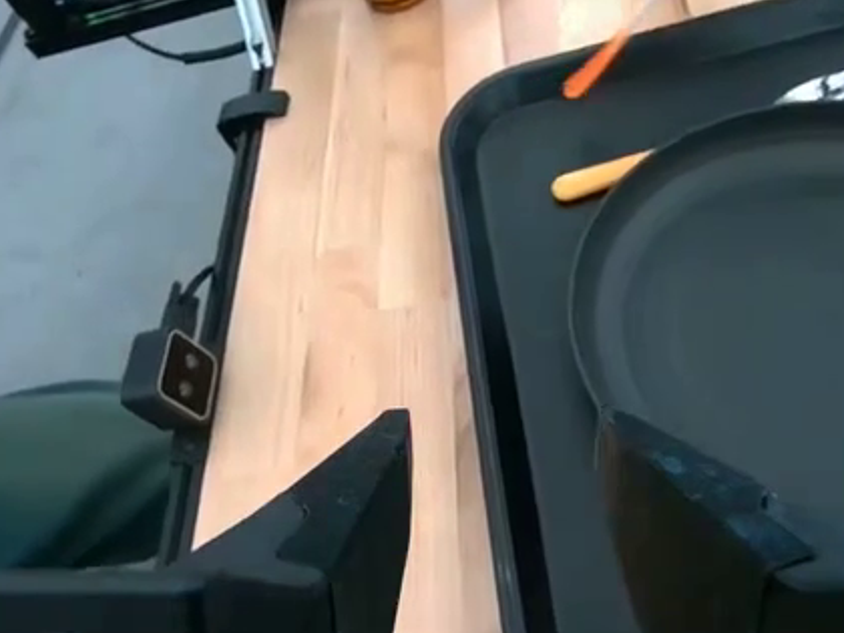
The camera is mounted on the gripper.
In which direction and by how much should the end effector translate sideways to align with the smooth yellow-orange handle @ x=583, y=183? Round it. Maybe 7 centimeters right.
